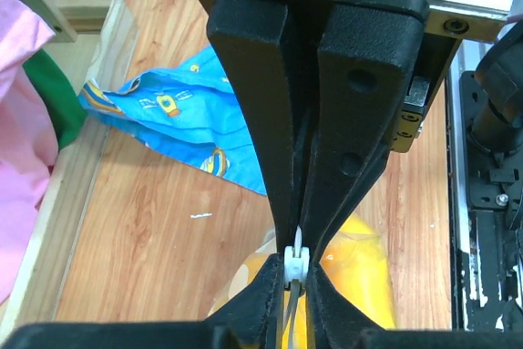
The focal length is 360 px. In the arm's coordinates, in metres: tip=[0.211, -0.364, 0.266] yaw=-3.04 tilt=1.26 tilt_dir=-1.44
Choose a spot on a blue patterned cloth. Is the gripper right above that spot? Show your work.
Blue patterned cloth: at (183, 111)
Spot straight below the gripper: (295, 266)
Error right in the image ~ -0.166 m
Error up in the image ~ 0.251 m
Image right, in the arm's axes = (cos(yaw), sin(yaw)) = (cos(-3.04), sin(-3.04)) = (-0.995, -0.101)
Image up, in the arm's axes = (-sin(yaw), cos(yaw)) = (0.101, -0.995)
Move = error right * image right + error up * image up = -0.166 * (-0.995, -0.101) + 0.251 * (0.101, -0.995) = (0.191, -0.233) m
New position = tip + move = (0.211, -0.364) + (0.191, -0.233) = (0.402, -0.597) m
Length of the move = sqrt(0.191**2 + (-0.233)**2) = 0.301 m
Lined up (within 0.02 m)? 0.301 >= 0.02, so no
